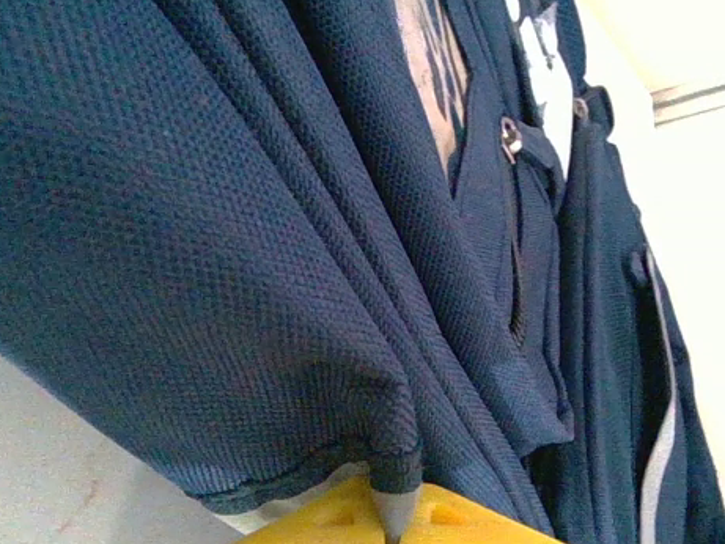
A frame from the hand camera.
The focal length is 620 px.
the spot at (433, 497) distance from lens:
8 cm.
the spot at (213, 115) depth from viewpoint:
8 cm.
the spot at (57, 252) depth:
7 cm.
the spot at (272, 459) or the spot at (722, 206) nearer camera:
The spot at (272, 459).
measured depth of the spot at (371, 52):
12 cm.
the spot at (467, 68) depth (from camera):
21 cm.
